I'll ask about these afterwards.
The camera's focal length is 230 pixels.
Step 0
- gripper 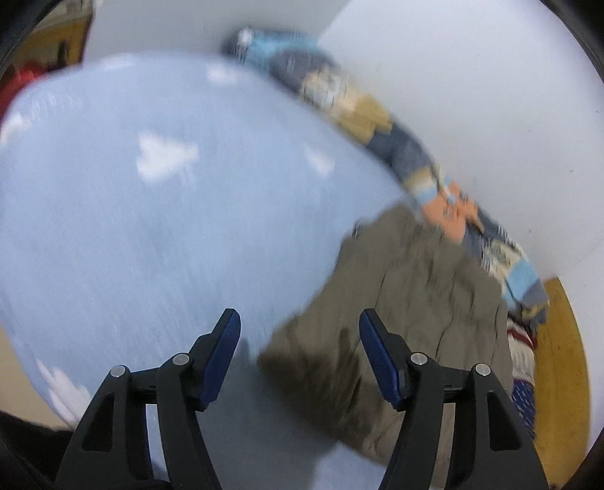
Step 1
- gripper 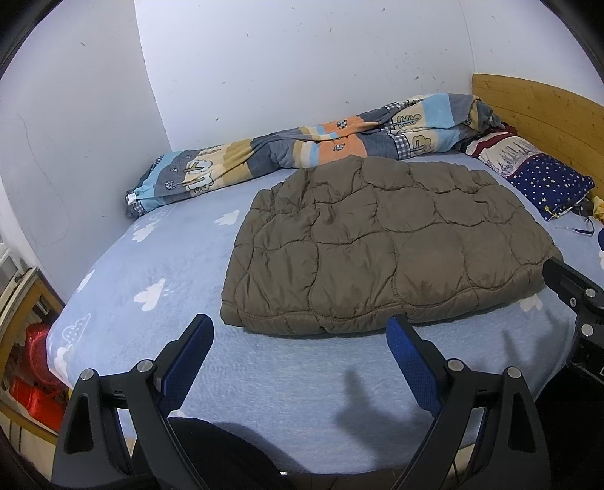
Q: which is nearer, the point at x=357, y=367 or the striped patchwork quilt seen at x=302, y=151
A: The point at x=357, y=367.
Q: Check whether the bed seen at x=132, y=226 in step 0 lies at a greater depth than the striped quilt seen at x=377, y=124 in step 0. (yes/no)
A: No.
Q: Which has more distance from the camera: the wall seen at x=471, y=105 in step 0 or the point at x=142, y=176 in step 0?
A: The wall seen at x=471, y=105 in step 0.
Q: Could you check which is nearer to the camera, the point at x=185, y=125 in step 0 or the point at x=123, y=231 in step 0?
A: The point at x=123, y=231 in step 0.
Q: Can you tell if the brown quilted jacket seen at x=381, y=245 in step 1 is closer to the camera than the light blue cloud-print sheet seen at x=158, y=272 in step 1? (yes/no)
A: Yes.
